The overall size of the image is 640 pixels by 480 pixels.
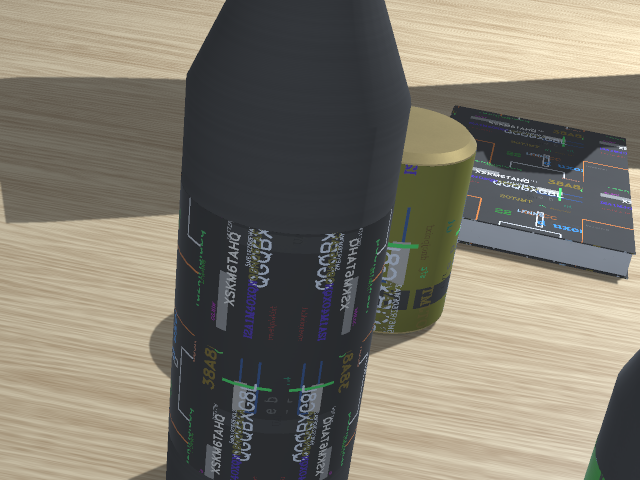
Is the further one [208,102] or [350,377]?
[350,377]

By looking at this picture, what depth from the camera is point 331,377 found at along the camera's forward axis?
34.8cm

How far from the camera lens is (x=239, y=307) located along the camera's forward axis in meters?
0.328

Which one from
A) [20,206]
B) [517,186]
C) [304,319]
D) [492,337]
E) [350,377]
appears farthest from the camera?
[517,186]

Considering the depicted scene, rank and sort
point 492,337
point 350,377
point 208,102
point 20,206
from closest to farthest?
point 208,102, point 350,377, point 492,337, point 20,206

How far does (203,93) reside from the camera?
307 mm

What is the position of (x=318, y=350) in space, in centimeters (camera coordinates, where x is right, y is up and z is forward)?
(-0.1, -3.8, 33.8)

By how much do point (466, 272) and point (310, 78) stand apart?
1.105ft

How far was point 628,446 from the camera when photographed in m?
0.267

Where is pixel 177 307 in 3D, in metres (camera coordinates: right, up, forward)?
(-0.052, -0.025, 0.354)

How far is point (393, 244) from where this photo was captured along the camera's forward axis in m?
0.505

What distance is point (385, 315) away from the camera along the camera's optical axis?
526 mm

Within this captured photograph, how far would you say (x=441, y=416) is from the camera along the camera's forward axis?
0.480m

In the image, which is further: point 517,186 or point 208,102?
point 517,186

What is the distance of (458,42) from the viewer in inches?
41.19

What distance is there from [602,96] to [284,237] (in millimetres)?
705

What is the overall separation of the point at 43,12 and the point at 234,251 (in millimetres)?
736

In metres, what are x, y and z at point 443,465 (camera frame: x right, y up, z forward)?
(0.057, -0.104, 0.449)

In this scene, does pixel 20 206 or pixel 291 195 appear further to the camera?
pixel 20 206

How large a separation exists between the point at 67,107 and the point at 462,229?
0.333 meters

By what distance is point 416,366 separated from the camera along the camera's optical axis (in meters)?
0.515

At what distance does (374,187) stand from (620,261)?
0.354 metres
